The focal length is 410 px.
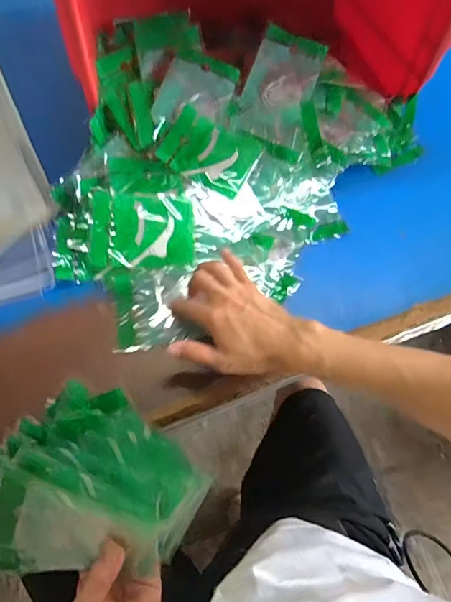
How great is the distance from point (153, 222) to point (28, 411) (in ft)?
0.88

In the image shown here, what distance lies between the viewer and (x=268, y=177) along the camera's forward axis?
60.1 centimetres

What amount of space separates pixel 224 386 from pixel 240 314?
0.304ft

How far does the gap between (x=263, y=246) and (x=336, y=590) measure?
0.41 meters

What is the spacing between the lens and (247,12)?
0.84 meters

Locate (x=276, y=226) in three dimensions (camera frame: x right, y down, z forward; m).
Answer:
(0.073, -0.105, 0.577)

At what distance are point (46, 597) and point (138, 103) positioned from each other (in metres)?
0.63

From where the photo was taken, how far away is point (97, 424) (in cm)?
36.7

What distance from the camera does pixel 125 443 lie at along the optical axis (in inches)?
14.44

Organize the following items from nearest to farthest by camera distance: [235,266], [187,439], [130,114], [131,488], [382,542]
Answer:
[131,488]
[235,266]
[382,542]
[130,114]
[187,439]

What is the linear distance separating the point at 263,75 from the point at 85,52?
26.5cm

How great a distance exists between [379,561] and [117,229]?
0.50m

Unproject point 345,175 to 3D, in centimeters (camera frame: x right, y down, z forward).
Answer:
(18.2, -19.0, 61.9)

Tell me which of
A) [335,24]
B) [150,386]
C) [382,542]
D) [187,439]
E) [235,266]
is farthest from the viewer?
[187,439]

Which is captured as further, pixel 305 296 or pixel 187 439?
pixel 187 439

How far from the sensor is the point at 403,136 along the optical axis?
701 mm

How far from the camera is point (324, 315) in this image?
51.6 centimetres

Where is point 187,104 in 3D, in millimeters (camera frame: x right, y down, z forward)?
(-57, -289, 601)

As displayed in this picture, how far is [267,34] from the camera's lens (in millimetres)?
647

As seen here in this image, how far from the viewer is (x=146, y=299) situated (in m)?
0.50

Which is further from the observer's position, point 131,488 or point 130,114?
point 130,114

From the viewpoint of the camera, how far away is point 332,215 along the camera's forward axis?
60.0cm

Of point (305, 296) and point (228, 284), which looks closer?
point (228, 284)
